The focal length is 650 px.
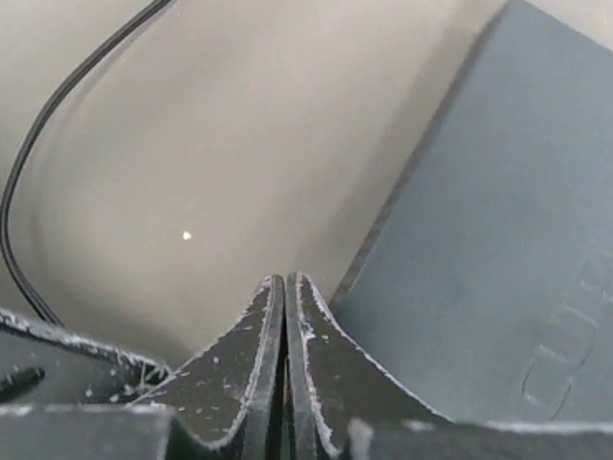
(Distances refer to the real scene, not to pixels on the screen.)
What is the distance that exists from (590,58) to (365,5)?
5.9 centimetres

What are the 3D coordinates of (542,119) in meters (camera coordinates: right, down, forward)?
(0.058, -0.027, 0.159)

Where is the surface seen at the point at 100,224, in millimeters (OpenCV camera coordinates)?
(-53, -2, 166)

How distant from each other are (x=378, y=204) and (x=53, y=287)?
8.6 centimetres

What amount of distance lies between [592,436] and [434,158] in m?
0.129

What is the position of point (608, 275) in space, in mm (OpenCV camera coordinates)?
(72, 11, 156)

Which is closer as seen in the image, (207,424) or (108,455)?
(108,455)

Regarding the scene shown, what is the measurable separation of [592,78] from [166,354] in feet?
0.419

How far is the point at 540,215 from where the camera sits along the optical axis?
0.514 feet

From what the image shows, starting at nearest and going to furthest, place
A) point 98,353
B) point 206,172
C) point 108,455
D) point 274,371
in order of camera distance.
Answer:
point 108,455 < point 274,371 < point 98,353 < point 206,172

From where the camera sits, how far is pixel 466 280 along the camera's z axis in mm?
155

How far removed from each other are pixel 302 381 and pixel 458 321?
76mm

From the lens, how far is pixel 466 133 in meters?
0.159

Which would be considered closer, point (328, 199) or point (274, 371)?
point (274, 371)

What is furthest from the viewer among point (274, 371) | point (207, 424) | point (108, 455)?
point (274, 371)

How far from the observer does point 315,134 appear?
170 mm

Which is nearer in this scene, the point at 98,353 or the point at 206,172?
the point at 98,353

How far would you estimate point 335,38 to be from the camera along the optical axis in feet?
0.562

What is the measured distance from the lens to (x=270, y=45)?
0.170 m

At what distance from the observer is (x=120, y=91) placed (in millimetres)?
168

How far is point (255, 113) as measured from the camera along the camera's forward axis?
169 millimetres

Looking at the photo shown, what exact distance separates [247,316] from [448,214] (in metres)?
0.064

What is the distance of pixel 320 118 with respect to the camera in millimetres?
170
